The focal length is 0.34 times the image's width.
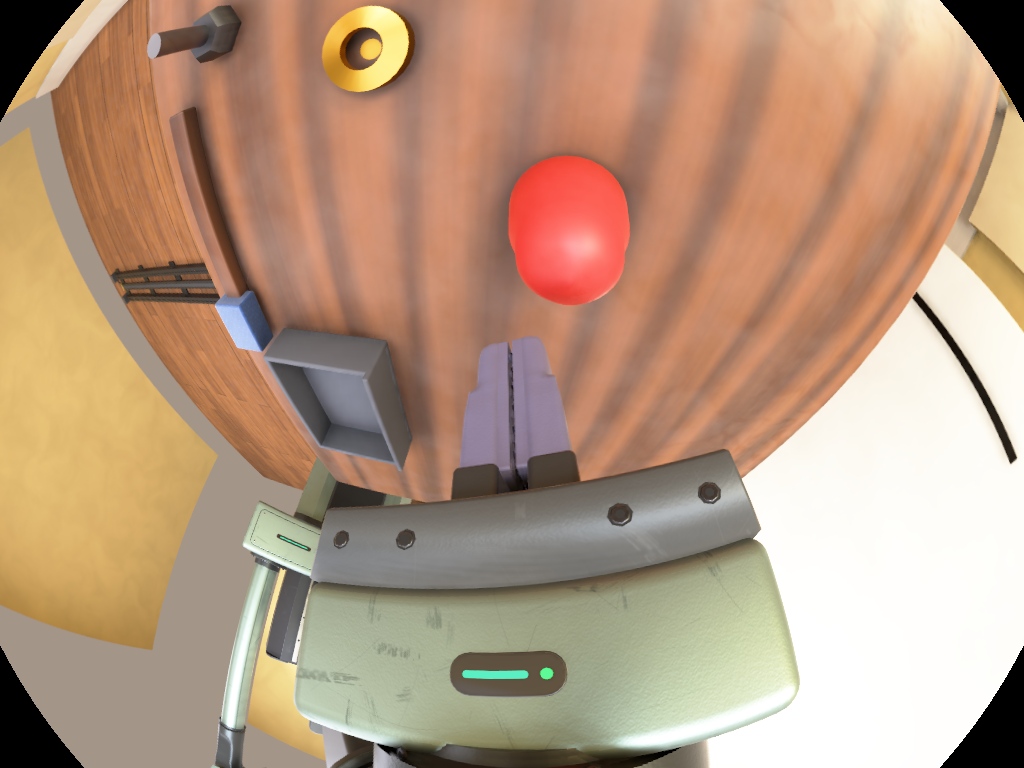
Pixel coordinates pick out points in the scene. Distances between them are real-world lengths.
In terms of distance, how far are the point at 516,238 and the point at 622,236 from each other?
0.131 feet

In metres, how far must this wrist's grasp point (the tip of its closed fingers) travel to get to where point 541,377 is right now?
0.032

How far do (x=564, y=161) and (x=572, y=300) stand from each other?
0.218 feet

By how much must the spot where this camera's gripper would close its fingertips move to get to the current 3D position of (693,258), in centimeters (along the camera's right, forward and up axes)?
(9.5, 3.2, 6.7)

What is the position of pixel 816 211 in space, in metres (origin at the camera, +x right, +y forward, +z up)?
(0.167, 0.120, 0.094)

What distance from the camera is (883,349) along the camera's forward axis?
22.24 inches

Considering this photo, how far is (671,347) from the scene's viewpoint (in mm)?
214

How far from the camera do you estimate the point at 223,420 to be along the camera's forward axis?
99.08 inches

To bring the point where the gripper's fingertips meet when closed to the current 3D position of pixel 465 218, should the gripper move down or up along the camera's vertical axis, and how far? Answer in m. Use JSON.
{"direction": "up", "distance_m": 0.084}

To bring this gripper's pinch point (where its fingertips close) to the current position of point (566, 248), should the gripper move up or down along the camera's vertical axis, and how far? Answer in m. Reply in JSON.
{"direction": "up", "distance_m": 0.042}

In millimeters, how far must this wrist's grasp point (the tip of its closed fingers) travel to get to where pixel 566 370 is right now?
118

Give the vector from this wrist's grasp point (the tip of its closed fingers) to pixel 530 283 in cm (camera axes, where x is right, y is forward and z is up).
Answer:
(0.3, -0.8, 3.5)

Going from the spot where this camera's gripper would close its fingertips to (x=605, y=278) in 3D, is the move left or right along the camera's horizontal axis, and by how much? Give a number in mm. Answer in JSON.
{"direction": "right", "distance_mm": 28}

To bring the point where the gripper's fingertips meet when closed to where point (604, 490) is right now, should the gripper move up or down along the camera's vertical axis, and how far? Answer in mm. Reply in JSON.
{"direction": "down", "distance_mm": 22}

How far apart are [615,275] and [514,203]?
53 mm

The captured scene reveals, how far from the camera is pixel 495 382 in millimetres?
103

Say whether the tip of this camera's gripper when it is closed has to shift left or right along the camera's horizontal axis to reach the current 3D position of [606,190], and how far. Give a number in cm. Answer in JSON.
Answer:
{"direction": "right", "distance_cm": 3.3}

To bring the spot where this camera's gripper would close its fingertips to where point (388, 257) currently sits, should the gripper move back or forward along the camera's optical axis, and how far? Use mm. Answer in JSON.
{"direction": "forward", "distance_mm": 56}

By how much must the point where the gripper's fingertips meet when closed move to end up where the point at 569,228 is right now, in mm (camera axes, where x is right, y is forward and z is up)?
(15, -27, 49)

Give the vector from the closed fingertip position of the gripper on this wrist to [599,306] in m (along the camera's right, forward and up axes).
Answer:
(0.048, 0.067, 0.044)
